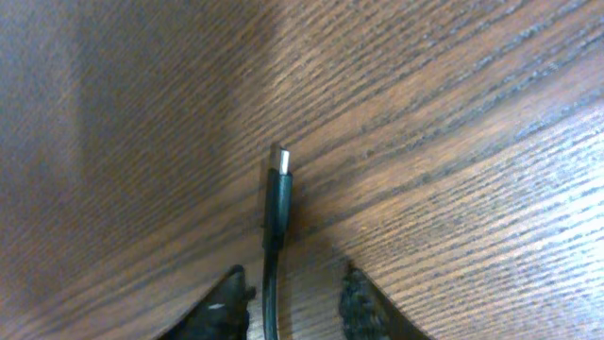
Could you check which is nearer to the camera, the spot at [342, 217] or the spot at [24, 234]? spot at [342, 217]
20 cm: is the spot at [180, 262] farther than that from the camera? no
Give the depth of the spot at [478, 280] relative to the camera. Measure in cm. 8.8
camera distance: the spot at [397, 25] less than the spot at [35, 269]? yes
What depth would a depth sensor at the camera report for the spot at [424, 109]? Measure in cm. 8.5
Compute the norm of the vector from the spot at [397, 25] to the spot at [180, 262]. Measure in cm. 11.6
